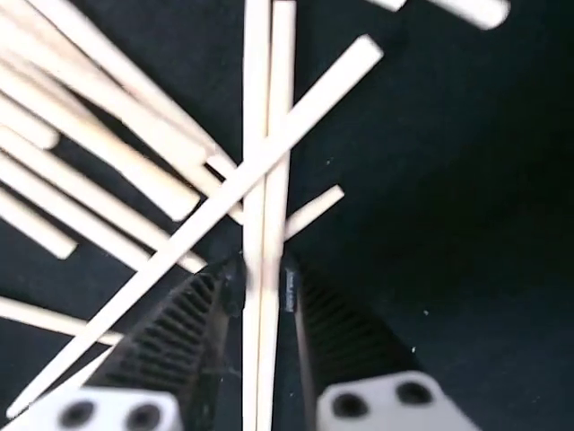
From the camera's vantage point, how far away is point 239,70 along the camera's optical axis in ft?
0.327

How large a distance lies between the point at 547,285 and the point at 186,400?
0.347 feet

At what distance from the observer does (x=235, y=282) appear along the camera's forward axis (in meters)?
0.116

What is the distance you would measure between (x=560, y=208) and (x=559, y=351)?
0.173 ft

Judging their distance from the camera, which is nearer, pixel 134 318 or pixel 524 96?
pixel 524 96

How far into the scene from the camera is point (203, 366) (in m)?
0.090

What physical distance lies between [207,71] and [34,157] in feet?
0.180

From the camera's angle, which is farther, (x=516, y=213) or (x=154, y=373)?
(x=516, y=213)

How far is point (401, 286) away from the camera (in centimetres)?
12.8

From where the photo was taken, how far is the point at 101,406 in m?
0.074

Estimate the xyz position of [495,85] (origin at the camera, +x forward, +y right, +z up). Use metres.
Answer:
(0.096, 0.050, 0.029)

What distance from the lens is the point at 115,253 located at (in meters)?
0.125

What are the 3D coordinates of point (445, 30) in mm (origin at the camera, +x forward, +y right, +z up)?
(91, 36, 40)

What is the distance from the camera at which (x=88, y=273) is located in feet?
0.423

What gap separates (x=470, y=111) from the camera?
9.9 cm

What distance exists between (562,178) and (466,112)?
0.107ft

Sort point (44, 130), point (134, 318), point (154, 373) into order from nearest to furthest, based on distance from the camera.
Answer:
point (154, 373)
point (44, 130)
point (134, 318)

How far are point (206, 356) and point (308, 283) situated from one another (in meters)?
0.034

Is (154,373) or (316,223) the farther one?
(316,223)

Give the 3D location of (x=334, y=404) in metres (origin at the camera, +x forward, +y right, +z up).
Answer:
(0.077, 0.010, -0.036)

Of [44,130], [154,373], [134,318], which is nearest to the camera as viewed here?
[154,373]

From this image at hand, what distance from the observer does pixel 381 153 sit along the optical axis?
106mm

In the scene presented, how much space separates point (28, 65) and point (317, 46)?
72 mm
